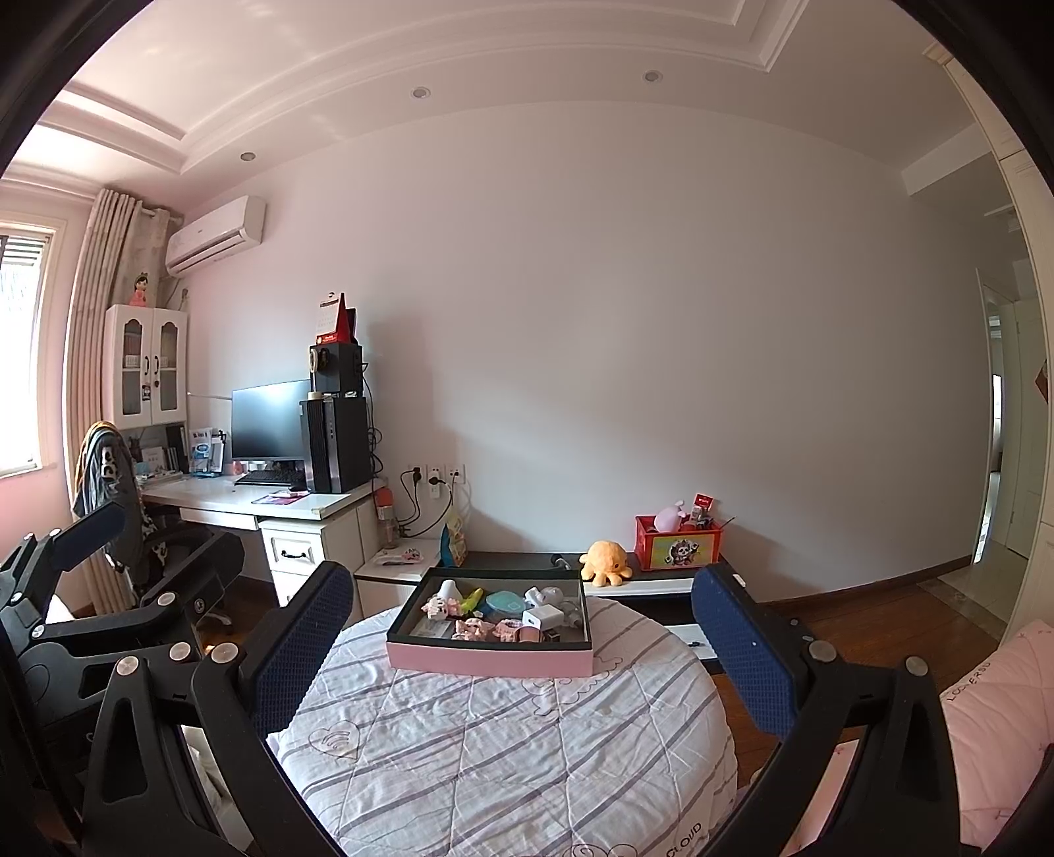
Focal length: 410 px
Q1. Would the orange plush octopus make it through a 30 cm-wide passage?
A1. yep

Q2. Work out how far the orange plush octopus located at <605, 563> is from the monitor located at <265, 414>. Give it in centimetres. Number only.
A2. 158

